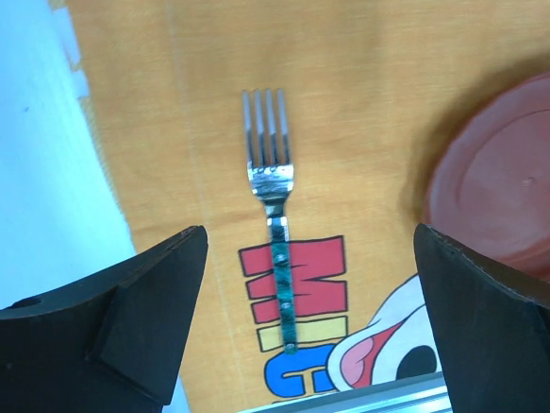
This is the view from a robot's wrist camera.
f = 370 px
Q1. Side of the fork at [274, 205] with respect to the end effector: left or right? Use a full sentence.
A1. The fork at [274, 205] is positioned to the gripper's left.

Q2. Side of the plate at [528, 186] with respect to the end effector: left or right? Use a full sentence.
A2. The plate at [528, 186] is positioned to the gripper's right.

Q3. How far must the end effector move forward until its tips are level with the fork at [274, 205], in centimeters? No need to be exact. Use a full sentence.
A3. The approach-axis offset between the TCP and the fork at [274, 205] is 6 cm.

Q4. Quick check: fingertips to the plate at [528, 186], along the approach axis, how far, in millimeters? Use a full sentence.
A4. Measured along the approach axis, the fingertips are short of the plate at [528, 186] by 89 mm.

